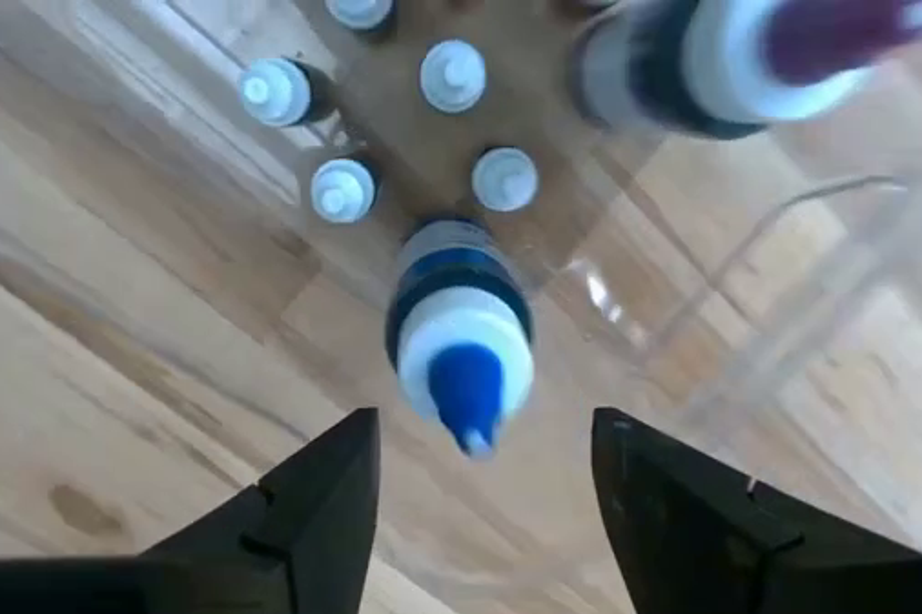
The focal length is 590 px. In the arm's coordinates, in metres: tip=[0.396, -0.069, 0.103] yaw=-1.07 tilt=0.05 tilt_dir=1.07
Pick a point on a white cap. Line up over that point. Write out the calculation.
White cap: pixel (452, 75)
Going straight down, the gripper lands at: (493, 430)
Error right in the image ~ -0.008 m
Error up in the image ~ 0.066 m
Image right, in the arm's axes = (cos(yaw), sin(yaw)) = (cos(-1.07), sin(-1.07)) = (0.480, -0.877)
Image up, in the arm's axes = (-sin(yaw), cos(yaw)) = (0.877, 0.480)
Move = error right * image right + error up * image up = -0.008 * (0.480, -0.877) + 0.066 * (0.877, 0.480) = (0.054, 0.039) m
Goal = tip + move = (0.396, -0.069) + (0.054, 0.039) = (0.450, -0.030) m
Distance to move = sqrt(0.054**2 + 0.039**2) = 0.067 m
Lined up before the move (within 0.02 m)? 0.067 >= 0.02, so no
